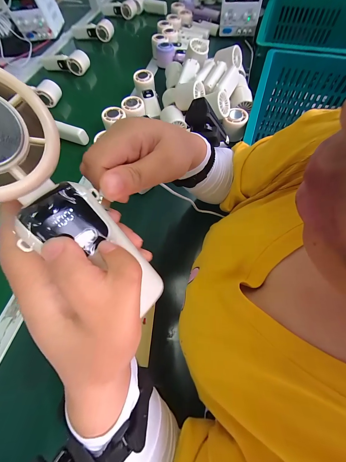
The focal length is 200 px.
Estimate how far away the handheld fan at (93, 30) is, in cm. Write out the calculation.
Edges: (73, 36), (113, 26)
True size ≈ 17.5 cm
Size in pixels = √((113 - 73)² + (36 - 26)²) = 41 px
Distance from the camera = focal length · true size / size in pixels = 200 · 17.5 / 41 = 85.4 cm
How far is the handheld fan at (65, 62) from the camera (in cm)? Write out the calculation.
Edges: (45, 69), (89, 58)
True size ≈ 16.0 cm
Size in pixels = √((89 - 45)² + (69 - 58)²) = 45 px
Distance from the camera = focal length · true size / size in pixels = 200 · 16.0 / 45 = 71.1 cm
